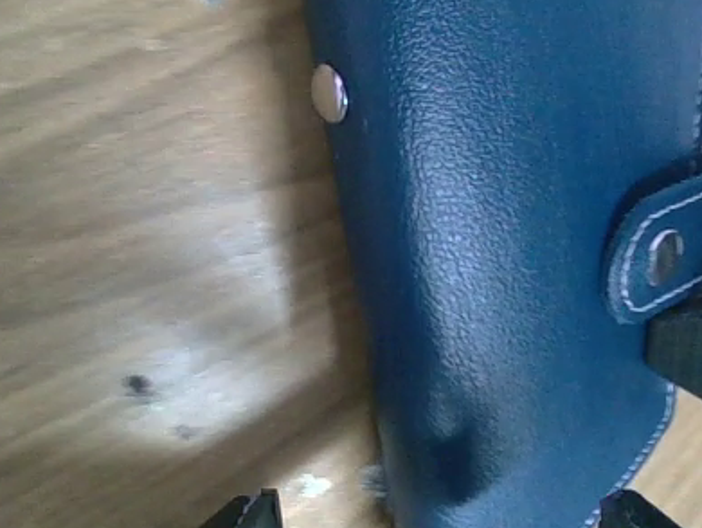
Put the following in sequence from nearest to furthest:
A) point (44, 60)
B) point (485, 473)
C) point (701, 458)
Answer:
point (44, 60) → point (485, 473) → point (701, 458)

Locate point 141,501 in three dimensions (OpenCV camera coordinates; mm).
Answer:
(-26, 30, 90)

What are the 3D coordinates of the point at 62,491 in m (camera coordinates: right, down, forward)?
(-0.033, 0.026, 0.084)

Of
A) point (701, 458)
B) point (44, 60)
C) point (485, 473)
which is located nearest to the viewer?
point (44, 60)

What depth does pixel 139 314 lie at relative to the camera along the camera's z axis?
8.5 centimetres

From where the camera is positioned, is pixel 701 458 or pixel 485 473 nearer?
pixel 485 473

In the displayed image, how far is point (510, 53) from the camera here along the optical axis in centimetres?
8.4

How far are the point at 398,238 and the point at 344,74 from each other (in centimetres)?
2.0

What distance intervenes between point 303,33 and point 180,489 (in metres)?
0.060

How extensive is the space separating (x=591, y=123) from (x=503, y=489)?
0.182 feet

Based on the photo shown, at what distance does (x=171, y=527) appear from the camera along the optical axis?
0.094 metres

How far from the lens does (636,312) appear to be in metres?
0.114

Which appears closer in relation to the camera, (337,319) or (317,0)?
(317,0)

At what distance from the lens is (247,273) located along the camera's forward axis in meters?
0.092

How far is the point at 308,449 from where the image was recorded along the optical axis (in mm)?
104

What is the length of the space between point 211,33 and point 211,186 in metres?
0.017

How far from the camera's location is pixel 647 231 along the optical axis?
107 mm

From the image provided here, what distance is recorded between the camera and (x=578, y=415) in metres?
0.113

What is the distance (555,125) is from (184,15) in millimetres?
48

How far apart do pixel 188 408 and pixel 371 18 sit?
0.052 metres

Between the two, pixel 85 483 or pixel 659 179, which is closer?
pixel 85 483

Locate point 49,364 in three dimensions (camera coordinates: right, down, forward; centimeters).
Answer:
(-3.3, 1.1, 8.0)

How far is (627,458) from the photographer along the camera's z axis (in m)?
0.130
